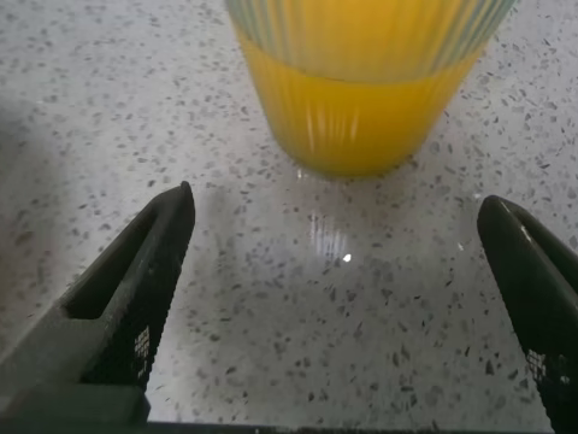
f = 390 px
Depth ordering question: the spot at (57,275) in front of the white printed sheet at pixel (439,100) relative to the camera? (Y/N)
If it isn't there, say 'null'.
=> null
Any cup in view? (Y/N)
=> Y
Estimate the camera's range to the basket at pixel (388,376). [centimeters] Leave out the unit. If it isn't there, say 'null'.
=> null
